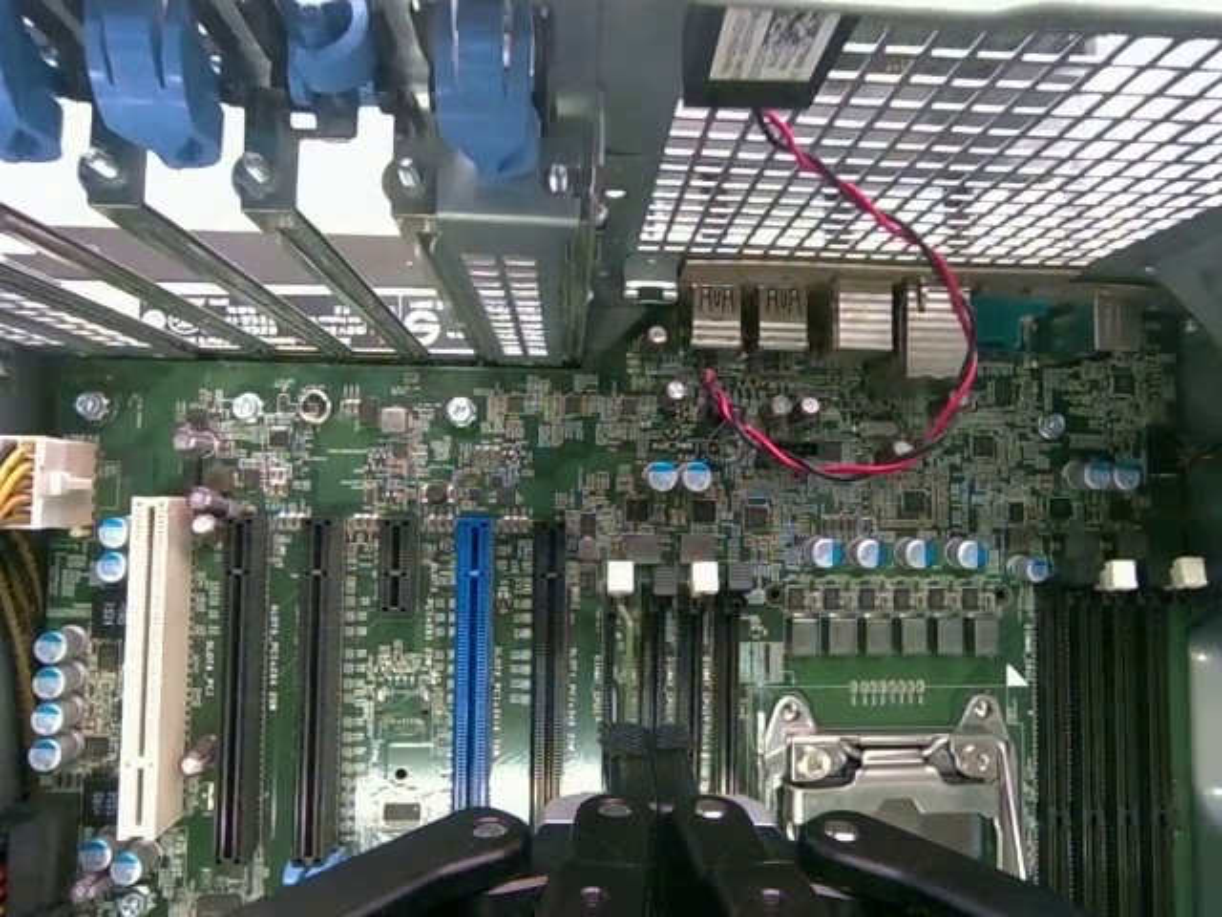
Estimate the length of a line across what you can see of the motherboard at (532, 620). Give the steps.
Physical size ≈ 26.5 cm
Edges: (90, 640), (1036, 599)
Size in the image = √((1036 − 90)² + (640 − 599)²) = 947 px
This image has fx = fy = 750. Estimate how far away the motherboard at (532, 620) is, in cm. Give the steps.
Depth = focal length × physical size / size in the image = 750 × 26.5 / 947 = 21.0 cm
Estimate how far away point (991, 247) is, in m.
0.171
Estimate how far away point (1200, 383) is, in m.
0.217
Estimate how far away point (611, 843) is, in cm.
8.9
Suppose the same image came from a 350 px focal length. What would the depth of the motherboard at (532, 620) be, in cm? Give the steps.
Depth = focal length × physical size / size in the image = 350 × 26.5 / 947 = 9.8 cm
